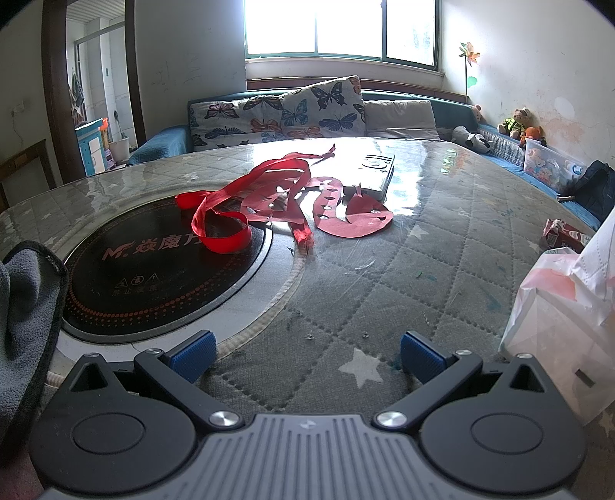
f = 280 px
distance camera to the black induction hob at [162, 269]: 20 cm.
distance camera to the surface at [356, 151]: 43 cm.
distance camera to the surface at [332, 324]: 16 cm.
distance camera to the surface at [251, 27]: 175 cm.
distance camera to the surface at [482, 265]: 20 cm.
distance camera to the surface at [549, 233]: 22 cm.
